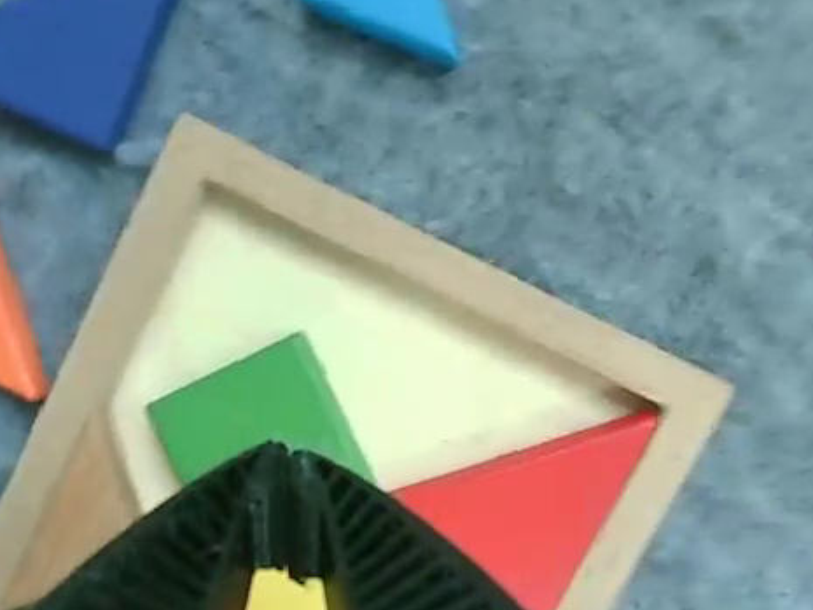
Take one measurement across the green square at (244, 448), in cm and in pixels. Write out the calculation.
Physical span ≈ 3.6 cm
Endpoints: (178, 480), (339, 404)
Span in pixels = √((339 - 178)² + (480 - 404)²) = 178 px
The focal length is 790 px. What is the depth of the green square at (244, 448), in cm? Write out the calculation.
Distance from the camera = focal length × physical span / span in pixels = 790 × 3.6 / 178 = 16.0 cm
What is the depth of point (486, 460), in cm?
16.1
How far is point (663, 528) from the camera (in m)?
0.162
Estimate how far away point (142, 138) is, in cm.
16.3
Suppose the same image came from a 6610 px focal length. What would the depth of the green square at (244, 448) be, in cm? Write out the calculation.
Distance from the camera = focal length × physical span / span in pixels = 6610 × 3.6 / 178 = 133.7 cm
